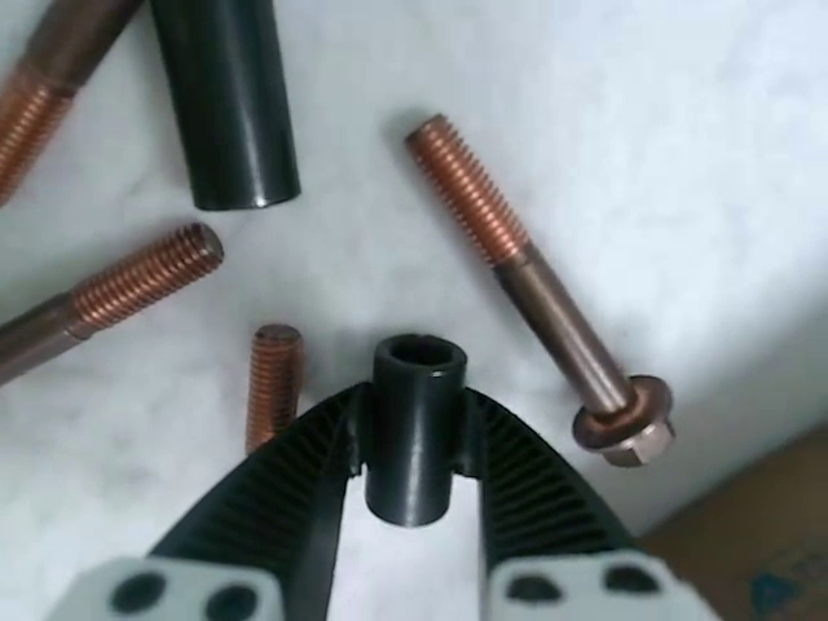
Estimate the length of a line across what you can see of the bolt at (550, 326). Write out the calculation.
True span ≈ 6.8 cm
Endpoints: (418, 166), (656, 454)
Span in the image = √((656 - 418)² + (454 - 166)²) = 374 px
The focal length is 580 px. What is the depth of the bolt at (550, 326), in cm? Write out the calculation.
Depth = focal length · true span / span in the image = 580 · 6.8 / 374 = 10.5 cm
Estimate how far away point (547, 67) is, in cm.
9.3
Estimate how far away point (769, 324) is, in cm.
11.1
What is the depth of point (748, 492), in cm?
12.4
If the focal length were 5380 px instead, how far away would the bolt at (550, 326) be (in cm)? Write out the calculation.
Depth = focal length · true span / span in the image = 5380 · 6.8 / 374 = 97.8 cm
